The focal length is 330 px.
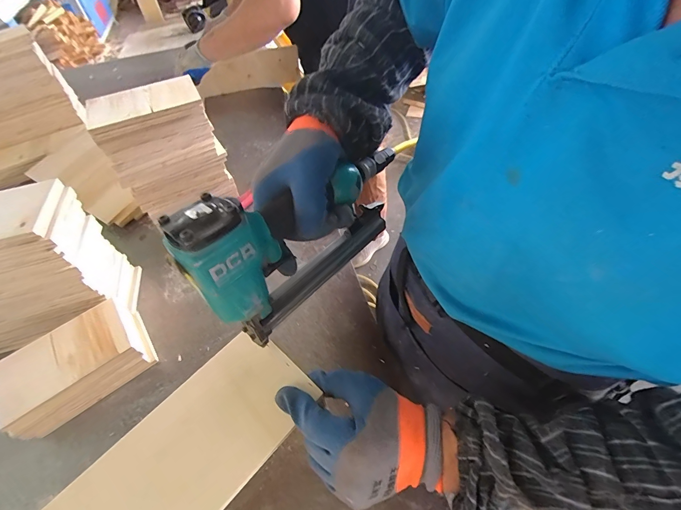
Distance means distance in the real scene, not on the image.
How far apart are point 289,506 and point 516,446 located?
1.026 ft

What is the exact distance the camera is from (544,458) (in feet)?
0.87

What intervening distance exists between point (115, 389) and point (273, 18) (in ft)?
2.76

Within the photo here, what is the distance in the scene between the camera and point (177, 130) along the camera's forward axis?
1.960 ft

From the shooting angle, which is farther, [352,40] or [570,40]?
[352,40]

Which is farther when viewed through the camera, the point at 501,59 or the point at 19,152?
the point at 19,152

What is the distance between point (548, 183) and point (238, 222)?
0.683 feet

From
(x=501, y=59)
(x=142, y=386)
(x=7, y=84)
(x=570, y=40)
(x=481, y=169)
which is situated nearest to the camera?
(x=570, y=40)

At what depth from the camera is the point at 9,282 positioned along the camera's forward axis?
19.33 inches

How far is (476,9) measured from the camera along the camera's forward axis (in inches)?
9.18

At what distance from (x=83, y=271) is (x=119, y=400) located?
0.21m

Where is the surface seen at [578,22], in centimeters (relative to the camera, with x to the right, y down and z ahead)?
(12.1, -11.8, 16.7)

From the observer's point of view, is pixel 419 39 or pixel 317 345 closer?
pixel 419 39

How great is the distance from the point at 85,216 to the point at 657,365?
2.366ft

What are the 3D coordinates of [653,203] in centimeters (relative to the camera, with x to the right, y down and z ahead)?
(15.5, -2.6, 16.4)

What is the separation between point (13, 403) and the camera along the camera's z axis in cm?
46.4

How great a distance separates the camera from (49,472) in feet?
1.61

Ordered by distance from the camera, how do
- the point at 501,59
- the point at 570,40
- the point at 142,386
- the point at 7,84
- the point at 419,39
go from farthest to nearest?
the point at 7,84 → the point at 142,386 → the point at 419,39 → the point at 501,59 → the point at 570,40

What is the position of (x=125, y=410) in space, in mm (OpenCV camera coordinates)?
(-343, 249, 528)

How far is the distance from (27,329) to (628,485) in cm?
81.3

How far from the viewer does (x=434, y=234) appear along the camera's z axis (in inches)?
12.63

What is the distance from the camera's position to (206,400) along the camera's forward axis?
33.3 cm

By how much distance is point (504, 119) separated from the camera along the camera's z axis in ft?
0.72
